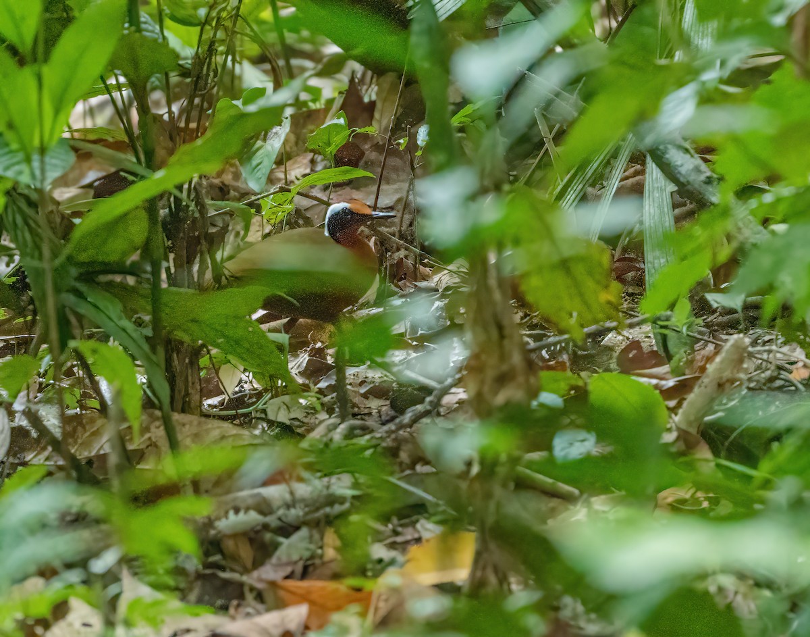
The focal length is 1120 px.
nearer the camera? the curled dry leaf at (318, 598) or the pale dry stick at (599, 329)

the curled dry leaf

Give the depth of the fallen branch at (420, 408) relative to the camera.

0.969 m

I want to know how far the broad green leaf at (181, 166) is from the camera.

0.808 m

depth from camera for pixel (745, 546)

0.585 m

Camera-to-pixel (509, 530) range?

0.721 m

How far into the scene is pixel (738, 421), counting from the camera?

0.969 m

